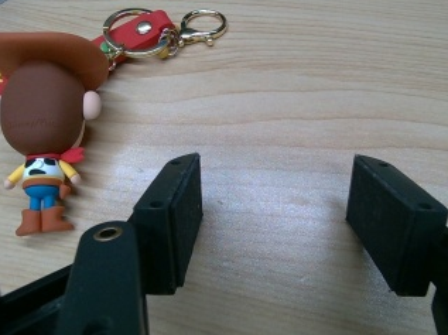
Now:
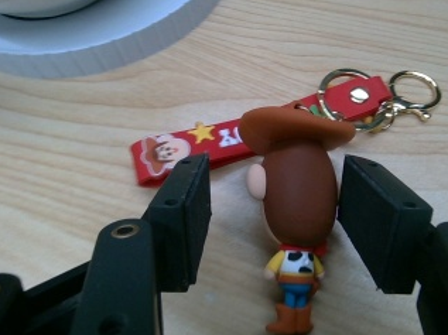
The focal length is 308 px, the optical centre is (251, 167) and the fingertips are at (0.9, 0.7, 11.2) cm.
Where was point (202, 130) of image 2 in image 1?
out of view
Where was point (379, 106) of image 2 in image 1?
[160, 33]
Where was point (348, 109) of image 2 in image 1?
[132, 40]
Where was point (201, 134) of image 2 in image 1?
out of view
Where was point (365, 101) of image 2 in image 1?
[148, 31]
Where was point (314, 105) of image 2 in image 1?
[103, 42]
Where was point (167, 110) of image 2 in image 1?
out of view
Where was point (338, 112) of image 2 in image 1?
[123, 44]
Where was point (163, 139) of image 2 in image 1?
out of view
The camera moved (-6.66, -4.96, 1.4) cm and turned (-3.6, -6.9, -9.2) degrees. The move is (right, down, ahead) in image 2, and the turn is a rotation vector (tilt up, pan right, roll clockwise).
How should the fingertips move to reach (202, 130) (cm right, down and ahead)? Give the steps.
Match in image 1: out of view, so can't triangulate
Depth ≈ 12.6 cm
Right of the camera = (x - centre x) · depth / focal length = (202 - 251) · 12.6 / 308 = -2.0 cm
Down from the camera = (y - centre y) · depth / focal length = (130 - 167) · 12.6 / 308 = -1.5 cm
Offset = (right, down, depth) - fingertips = (-2.0, -1.5, 12.6) - (0.9, 0.7, 11.2) = (-2.9, -2.2, 1.4) cm
Between the fingers? no
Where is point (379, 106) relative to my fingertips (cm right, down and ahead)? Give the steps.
Match in image 1: (160, 33)
Lens distortion: small
Corrected for the turn = (160, 33) rotated by (3.6, 6.9, 9.2) degrees = (221, 3)
Disparity in x = 221 - 379 = -158 px
Pixels from centre = 221 - 251 = -30 px
Depth = (focal length · move right - pixels from centre · move ahead) / disparity = (308 · (-6.66) - (-30) · 1.4) / (-158) = (-2051.28 - (-42)) / (-158) = -2009.28 / (-158) = 12.7 cm
Right of the camera = (x - centre x) · depth / focal length = (379 - 251) · 12.7 / 308 = 5.3 cm
Down from the camera = (y - centre y) · depth / focal length = (106 - 167) · 12.7 / 308 = -2.5 cm
Offset = (right, down, depth) - fingertips = (5.3, -2.5, 12.7) - (0.9, 0.7, 11.2) = (4.4, -3.2, 1.5) cm
Between the fingers? no
